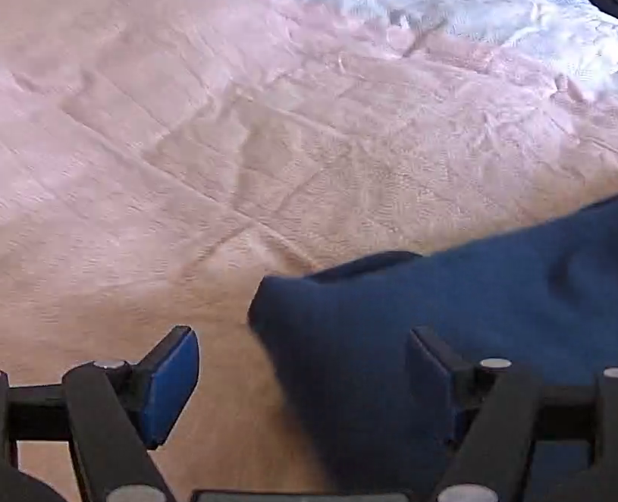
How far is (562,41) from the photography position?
542 millimetres

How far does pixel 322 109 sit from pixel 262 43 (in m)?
0.148

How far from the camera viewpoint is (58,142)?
1.347 ft

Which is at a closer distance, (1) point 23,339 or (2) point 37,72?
(1) point 23,339

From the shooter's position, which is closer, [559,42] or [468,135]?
[468,135]

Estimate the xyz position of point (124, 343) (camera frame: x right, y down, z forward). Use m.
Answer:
(-0.094, 0.048, 0.277)

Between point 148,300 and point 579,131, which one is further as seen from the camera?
point 579,131

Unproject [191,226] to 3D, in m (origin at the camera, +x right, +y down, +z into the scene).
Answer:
(-0.072, -0.015, 0.343)

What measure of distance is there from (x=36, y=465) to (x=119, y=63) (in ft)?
1.317

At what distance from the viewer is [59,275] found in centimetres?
31.0

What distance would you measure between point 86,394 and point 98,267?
0.795 feet

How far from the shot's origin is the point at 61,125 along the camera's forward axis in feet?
1.398

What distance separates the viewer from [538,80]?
1.585ft

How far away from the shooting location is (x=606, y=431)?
0.240 feet

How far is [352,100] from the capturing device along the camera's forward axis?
0.450 m

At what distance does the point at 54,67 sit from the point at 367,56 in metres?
0.309

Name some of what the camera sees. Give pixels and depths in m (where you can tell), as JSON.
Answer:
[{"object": "folded dark blue garment", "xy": [563, 315]}, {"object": "pink bedspread", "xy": [48, 141], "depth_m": 0.410}]

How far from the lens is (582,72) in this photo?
498 millimetres
